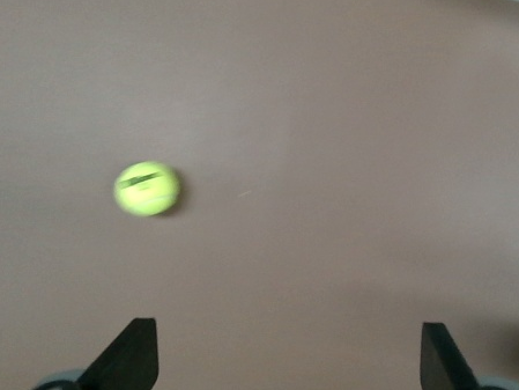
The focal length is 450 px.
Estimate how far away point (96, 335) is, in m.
0.608
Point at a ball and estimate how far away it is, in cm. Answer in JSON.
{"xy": [148, 186], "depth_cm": 55.6}
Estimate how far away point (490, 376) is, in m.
0.600
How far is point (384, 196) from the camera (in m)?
0.606
